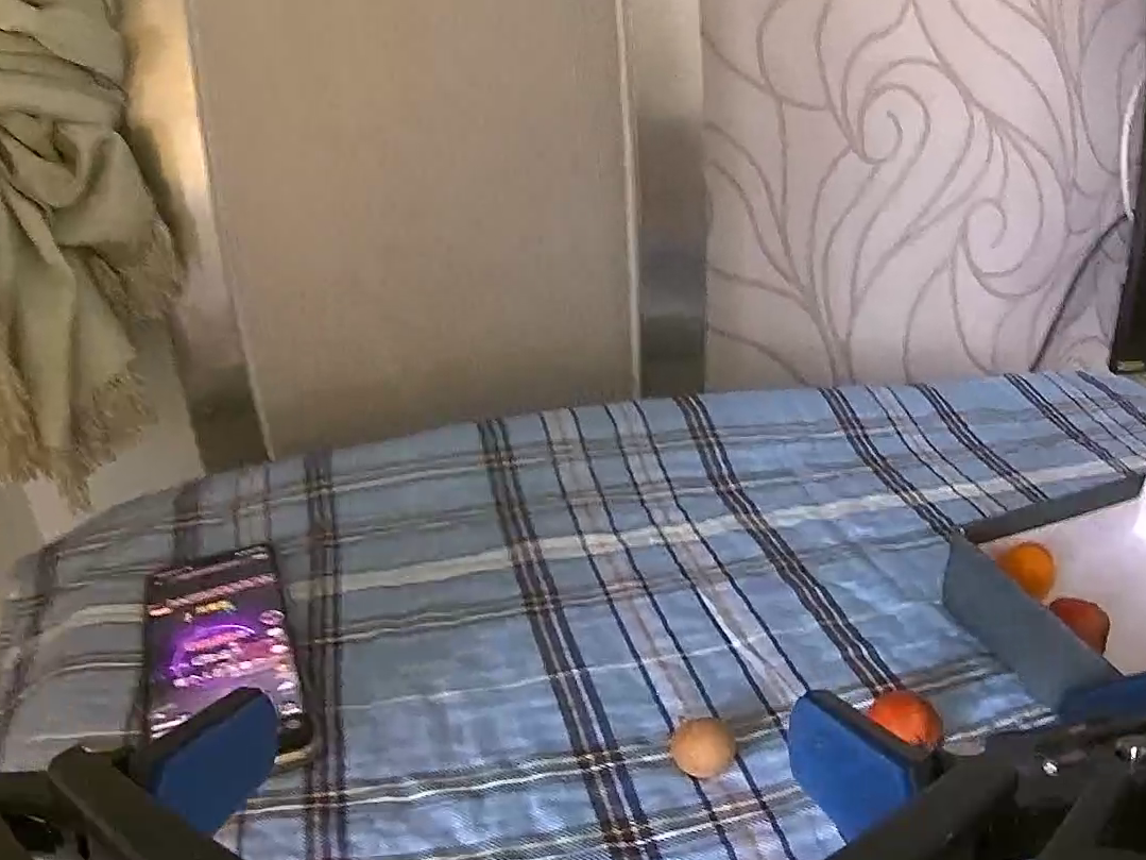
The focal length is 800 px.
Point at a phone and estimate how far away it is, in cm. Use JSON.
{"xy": [215, 634], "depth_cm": 36.7}
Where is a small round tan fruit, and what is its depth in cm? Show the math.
Pixel: (704, 744)
Endpoints: (670, 751), (735, 746)
Size in pixels = √((735 - 670)² + (751 - 746)²) = 65 px
True size ≈ 2.5 cm
Depth = focal length · true size / size in pixels = 800 · 2.5 / 65 = 30.8 cm
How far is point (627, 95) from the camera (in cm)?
49.9
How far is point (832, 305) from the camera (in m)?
0.67
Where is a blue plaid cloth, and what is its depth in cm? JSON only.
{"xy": [515, 600], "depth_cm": 39.0}
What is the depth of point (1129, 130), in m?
0.53
